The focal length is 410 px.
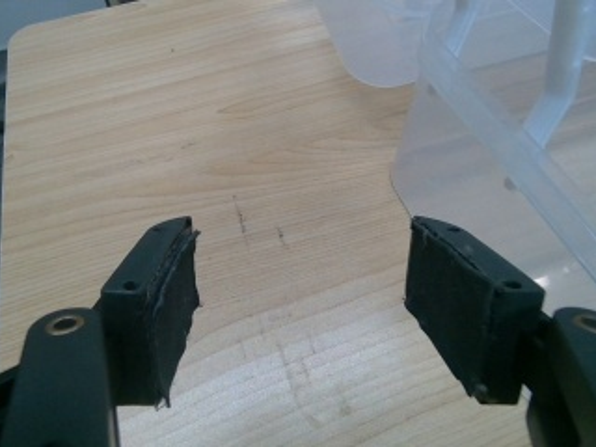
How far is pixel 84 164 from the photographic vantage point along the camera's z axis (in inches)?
10.77

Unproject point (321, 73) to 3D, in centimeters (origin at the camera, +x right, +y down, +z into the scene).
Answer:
(1.8, -12.1, 32.7)

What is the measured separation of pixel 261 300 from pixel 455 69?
14.7 cm

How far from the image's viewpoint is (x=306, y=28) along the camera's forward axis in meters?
0.36

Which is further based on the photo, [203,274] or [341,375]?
[203,274]

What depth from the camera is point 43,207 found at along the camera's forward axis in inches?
9.97

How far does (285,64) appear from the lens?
13.12 inches

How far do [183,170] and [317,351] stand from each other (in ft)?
0.49

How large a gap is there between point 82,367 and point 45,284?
0.21 meters

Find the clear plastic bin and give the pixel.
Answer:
(518, 140)

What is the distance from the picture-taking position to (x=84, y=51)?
341mm

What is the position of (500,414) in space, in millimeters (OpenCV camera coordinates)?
(94, 90, 198)

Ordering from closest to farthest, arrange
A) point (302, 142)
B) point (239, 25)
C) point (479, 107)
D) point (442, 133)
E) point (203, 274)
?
point (479, 107) → point (442, 133) → point (203, 274) → point (302, 142) → point (239, 25)

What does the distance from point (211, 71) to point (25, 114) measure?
0.15 metres

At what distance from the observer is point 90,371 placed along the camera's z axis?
0.05m

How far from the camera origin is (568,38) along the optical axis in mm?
139

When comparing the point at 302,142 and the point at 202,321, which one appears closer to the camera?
the point at 202,321

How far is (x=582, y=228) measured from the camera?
5.31 inches
